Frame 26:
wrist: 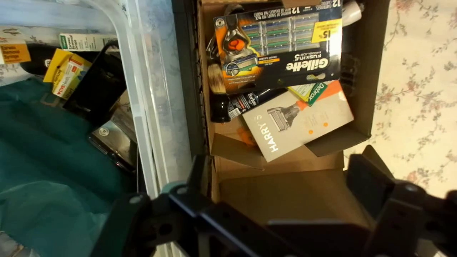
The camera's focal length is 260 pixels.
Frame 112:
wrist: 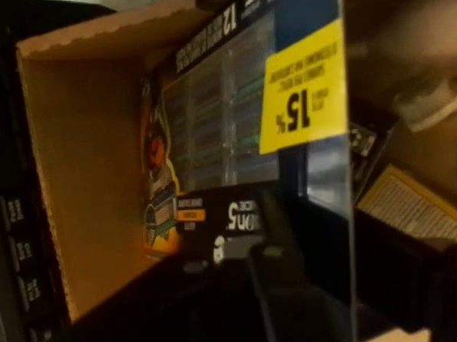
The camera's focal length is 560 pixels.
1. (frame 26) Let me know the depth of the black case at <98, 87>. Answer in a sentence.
The black case at <98, 87> has a depth from the camera of 43.2 centimeters.
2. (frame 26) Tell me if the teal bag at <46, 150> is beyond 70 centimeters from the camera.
Nope
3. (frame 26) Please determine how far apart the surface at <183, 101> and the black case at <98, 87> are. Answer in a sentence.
The surface at <183, 101> and the black case at <98, 87> are 14.6 centimeters apart.
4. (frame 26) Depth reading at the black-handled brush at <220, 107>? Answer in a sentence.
The camera's distance to the black-handled brush at <220, 107> comes out to 47.8 centimeters.
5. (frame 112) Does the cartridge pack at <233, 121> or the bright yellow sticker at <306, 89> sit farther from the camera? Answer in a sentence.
Given the cartridge pack at <233, 121> and the bright yellow sticker at <306, 89>, the farther one from the lens is the cartridge pack.
